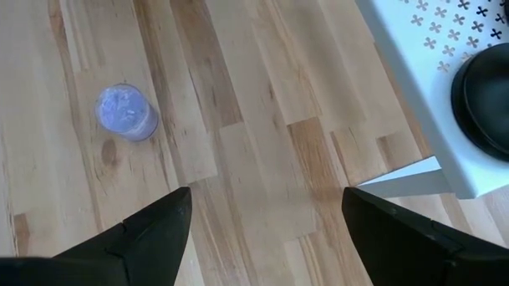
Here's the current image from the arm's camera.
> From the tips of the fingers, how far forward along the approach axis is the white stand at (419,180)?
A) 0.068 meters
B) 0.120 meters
A) 0.068 meters
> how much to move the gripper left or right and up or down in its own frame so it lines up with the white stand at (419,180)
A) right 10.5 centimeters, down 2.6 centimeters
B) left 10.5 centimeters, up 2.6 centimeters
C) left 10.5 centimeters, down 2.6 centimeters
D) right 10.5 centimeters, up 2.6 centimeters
A) right 10.5 centimeters, down 2.6 centimeters
